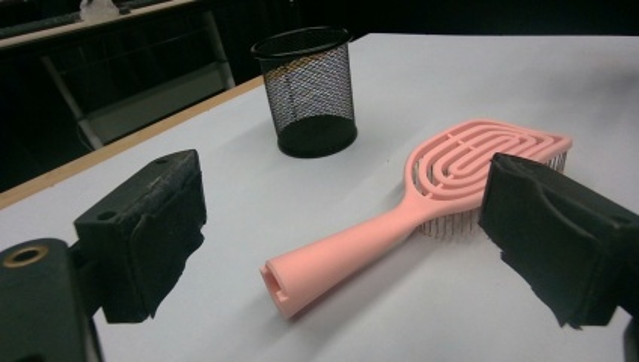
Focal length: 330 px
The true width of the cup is 3 inches.
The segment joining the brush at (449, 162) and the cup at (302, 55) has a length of 5 inches.
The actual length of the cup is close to 5 inches.
